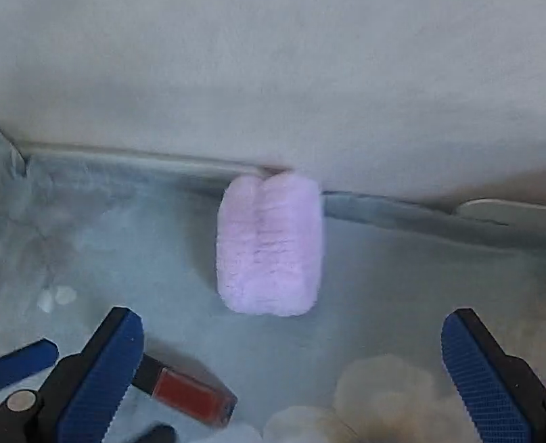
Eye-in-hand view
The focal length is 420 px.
Straight-line distance, the surface at (463, 188) to the surface at (289, 385): 14 centimeters.
Seen from the camera, the surface at (418, 235) lies at a depth of 23 centimeters.
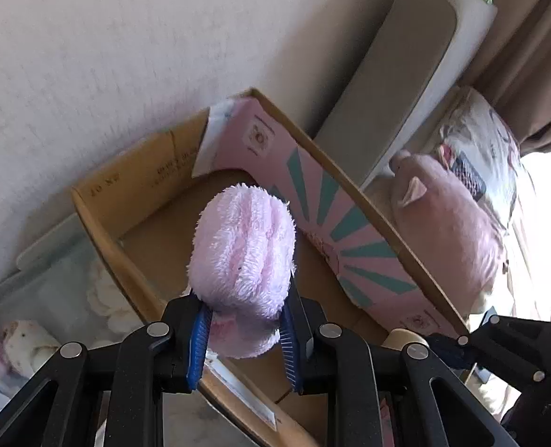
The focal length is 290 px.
Straight-line distance, the surface at (112, 292) to the surface at (253, 209): 23 centimeters.
Seen from the camera, the surface at (291, 293) lies at a depth of 11 centimeters.
